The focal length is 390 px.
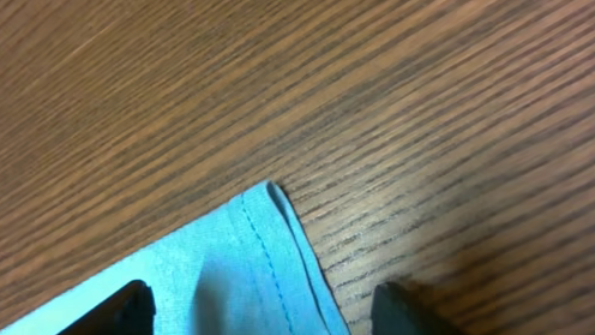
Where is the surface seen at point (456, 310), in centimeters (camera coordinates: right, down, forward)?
(3.8, 3.4, 9.7)

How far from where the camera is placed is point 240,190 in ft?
0.399

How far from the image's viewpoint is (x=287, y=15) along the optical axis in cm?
13.2

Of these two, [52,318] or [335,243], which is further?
[52,318]

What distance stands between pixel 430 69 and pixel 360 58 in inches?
0.80

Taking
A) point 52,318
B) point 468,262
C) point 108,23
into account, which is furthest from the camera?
point 108,23

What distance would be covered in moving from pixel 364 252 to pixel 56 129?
0.431 ft

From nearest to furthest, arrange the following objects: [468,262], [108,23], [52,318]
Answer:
[468,262], [52,318], [108,23]

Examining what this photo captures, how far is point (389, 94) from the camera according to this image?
0.115 metres

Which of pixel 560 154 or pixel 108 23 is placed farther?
pixel 108 23

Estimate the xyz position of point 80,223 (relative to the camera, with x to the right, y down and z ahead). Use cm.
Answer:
(-8.0, 2.1, 13.7)

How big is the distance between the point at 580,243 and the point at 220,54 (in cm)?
11.6

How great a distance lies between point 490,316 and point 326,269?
4.0cm

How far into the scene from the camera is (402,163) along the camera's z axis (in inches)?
4.31

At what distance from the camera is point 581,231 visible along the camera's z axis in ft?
0.310

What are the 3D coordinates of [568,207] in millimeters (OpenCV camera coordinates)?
(63, 9, 96)

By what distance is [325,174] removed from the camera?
0.377 feet

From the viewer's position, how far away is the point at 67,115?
0.499 feet

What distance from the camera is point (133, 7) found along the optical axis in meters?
0.156

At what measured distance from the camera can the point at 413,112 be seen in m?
0.112

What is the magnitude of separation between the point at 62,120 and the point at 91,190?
0.037 m

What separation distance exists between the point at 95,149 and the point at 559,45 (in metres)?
0.152

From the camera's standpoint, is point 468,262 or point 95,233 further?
point 95,233
